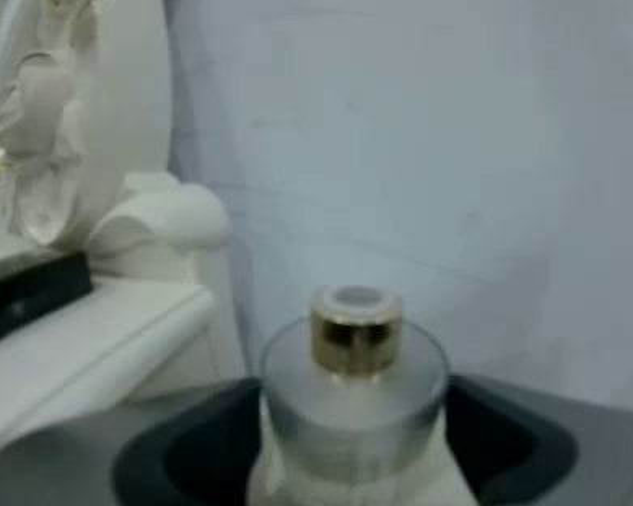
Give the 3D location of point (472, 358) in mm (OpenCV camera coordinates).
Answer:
(106, 74, 140)

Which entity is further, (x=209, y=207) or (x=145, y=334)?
(x=209, y=207)

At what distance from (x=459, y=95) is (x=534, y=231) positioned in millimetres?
94

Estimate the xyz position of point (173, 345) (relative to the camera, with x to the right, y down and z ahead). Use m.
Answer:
(-0.050, 0.031, 0.077)

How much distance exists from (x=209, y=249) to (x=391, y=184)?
9.7 cm

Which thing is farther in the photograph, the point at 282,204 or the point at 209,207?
the point at 282,204

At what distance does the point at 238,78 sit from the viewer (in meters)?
0.126

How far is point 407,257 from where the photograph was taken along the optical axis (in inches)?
5.24

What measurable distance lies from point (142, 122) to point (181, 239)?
2.38 inches

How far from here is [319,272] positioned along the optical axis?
0.143 m

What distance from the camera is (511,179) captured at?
11.3 cm

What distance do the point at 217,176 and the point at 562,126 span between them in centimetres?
21.5

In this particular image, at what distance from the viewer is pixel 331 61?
11.6 centimetres

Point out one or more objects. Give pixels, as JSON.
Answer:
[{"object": "bottle", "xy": [355, 405]}]

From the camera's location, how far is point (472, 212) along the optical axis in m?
0.121

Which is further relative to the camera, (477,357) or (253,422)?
(477,357)

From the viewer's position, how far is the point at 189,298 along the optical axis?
0.094 meters

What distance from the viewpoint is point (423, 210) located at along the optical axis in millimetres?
126
